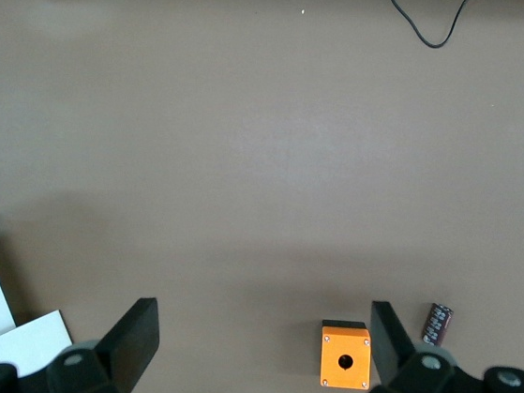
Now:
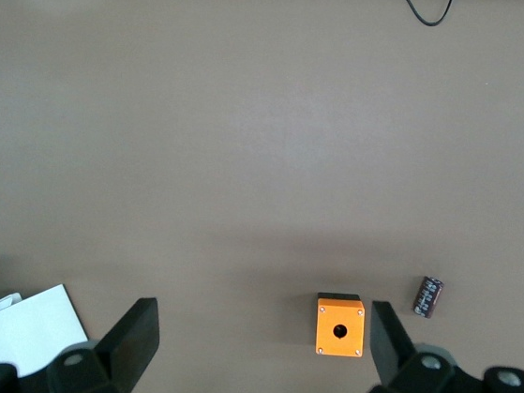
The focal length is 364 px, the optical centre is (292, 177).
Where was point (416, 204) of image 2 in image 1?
[423, 228]
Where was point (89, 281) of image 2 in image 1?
[86, 307]
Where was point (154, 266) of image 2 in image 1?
[153, 292]
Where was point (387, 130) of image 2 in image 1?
[392, 152]
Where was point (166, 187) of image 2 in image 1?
[167, 210]
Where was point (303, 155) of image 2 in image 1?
[306, 177]
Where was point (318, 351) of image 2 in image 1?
[322, 383]
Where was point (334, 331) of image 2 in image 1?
[339, 362]
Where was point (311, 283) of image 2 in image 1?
[315, 310]
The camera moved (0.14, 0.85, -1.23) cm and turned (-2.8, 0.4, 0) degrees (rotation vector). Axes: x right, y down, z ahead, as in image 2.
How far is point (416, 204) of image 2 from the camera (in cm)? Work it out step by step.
Same point in image 1: (423, 228)
Lens distortion: small
Without the rotation = (423, 228) rotated by (2.8, -0.4, 0) degrees = (419, 210)
Shift in y = 210 − 204 = 6 px, too small to triangulate
Depth ≈ 61.1 cm
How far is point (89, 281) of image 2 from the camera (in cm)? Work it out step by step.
Same point in image 1: (86, 307)
Lens distortion: small
Without the rotation = (86, 307) rotated by (2.8, -0.4, 0) degrees = (86, 288)
Shift in y = 288 − 281 = 7 px, too small to triangulate
Depth ≈ 64.8 cm
